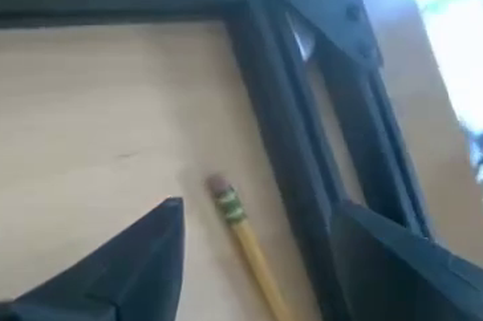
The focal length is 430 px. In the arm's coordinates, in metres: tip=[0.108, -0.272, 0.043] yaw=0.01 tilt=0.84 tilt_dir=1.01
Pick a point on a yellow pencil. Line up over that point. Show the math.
Yellow pencil: pixel (254, 265)
Going straight down, the gripper lands at: (161, 251)
Gap right in the image: about 0.039 m
Gap up in the image: about -0.003 m
Image right, in the arm's axes = (cos(yaw), sin(yaw)) = (cos(0.01), sin(0.01)) = (1.000, 0.010)
Image up, in the arm's axes = (-sin(yaw), cos(yaw)) = (-0.010, 1.000)
Move = gap right * image right + gap up * image up = 0.039 * (1.000, 0.010) + (-0.003) * (-0.010, 1.000) = (0.039, -0.003) m
Goal = tip + move = (0.108, -0.272) + (0.039, -0.003) = (0.147, -0.275) m
Length of the move = sqrt(0.039^2 + (-0.003)^2) = 0.039 m
Lined up already (within 0.02 m)? 0.039 >= 0.02, so no
